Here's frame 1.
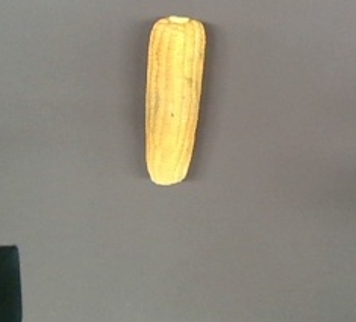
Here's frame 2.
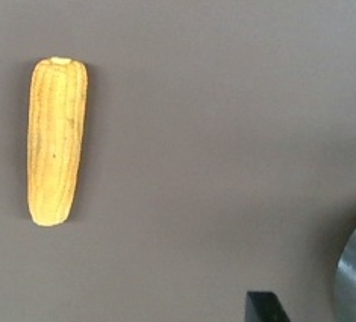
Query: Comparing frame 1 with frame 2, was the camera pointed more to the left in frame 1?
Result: yes
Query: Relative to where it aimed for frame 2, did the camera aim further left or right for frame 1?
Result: left
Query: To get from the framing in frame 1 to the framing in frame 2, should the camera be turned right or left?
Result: right
